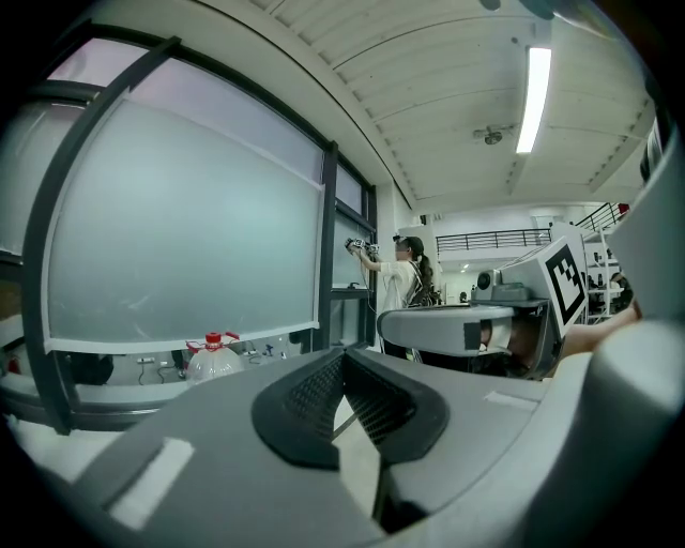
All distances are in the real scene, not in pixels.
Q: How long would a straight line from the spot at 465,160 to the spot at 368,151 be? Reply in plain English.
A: Taking depth into account, the spot at 465,160 and the spot at 368,151 are 143 cm apart.
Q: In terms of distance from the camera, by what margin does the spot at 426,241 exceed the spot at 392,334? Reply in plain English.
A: The distance from the camera to the spot at 426,241 exceeds that to the spot at 392,334 by 155 cm.
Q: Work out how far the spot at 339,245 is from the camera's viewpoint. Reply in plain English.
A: In this image, the depth of the spot at 339,245 is roughly 152 cm.
